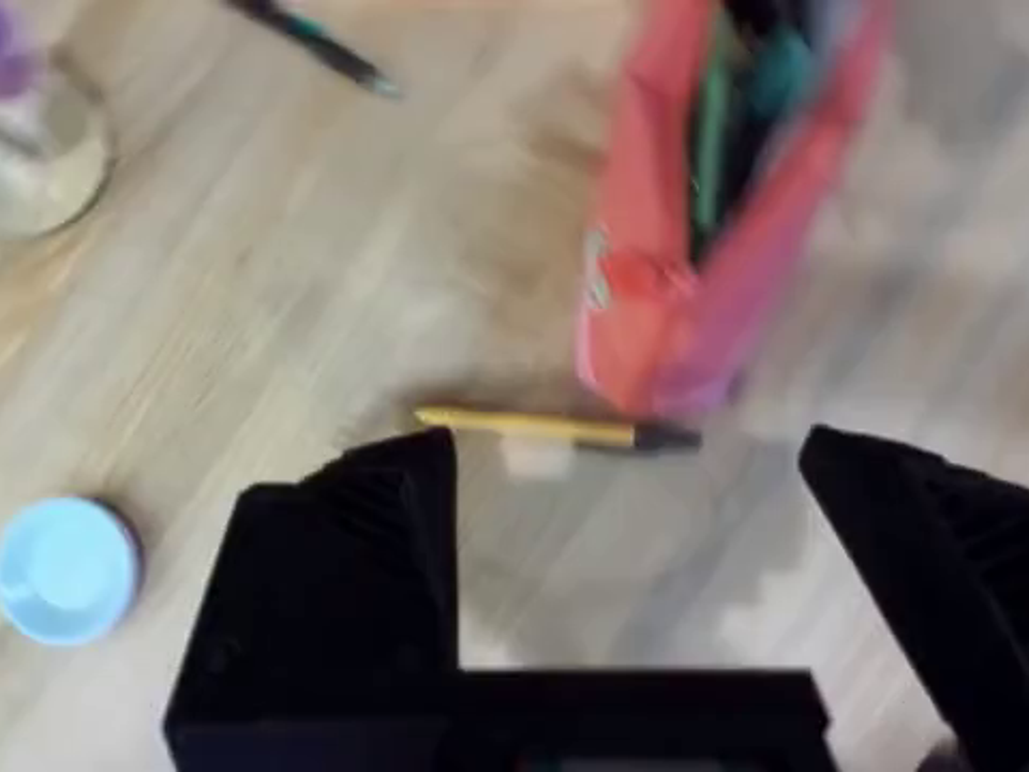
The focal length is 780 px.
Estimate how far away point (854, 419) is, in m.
0.395
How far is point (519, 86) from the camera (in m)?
0.427
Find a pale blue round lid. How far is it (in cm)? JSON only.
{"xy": [65, 567], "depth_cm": 42.6}
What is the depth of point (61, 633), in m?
0.419
